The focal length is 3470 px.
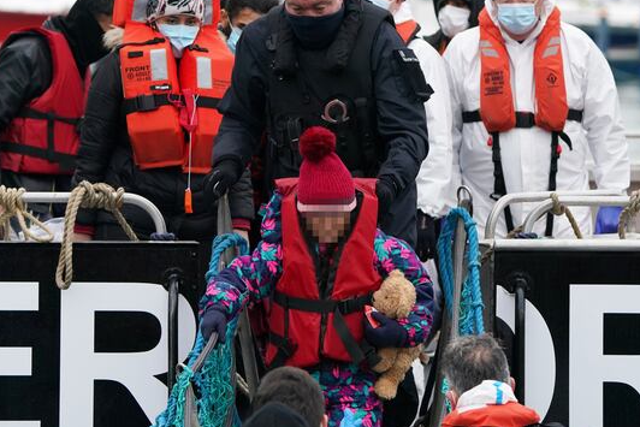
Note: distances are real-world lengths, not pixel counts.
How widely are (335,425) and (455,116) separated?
4.35 m

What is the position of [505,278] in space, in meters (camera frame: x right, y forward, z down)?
(0.72, 13.36, 0.25)

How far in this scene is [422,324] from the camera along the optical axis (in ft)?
42.6

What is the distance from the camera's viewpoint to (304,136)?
12548 mm

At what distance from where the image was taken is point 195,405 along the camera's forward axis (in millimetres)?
12982

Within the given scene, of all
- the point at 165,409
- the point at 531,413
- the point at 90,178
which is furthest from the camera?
the point at 90,178

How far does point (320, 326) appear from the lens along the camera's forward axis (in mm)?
12788

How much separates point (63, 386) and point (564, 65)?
4056 millimetres

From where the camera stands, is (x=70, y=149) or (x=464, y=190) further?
(x=70, y=149)

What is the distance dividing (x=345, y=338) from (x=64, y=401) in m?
1.27

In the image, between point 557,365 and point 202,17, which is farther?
point 202,17

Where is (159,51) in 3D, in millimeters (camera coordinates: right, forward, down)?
(-729, 15768, -737)

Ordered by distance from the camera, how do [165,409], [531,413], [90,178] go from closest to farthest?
[531,413], [165,409], [90,178]

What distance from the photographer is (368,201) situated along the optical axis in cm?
1285

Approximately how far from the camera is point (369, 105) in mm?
14064

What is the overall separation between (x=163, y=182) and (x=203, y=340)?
12.2 feet

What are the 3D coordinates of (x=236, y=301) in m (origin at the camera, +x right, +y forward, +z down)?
(-0.30, 12.53, 0.32)

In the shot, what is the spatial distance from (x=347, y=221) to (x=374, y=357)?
20.6 inches

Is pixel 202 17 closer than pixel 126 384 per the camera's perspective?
No

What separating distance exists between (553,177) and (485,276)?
3.12 m

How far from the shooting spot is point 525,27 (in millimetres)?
16472

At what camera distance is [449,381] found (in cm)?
1143

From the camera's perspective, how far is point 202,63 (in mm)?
15885
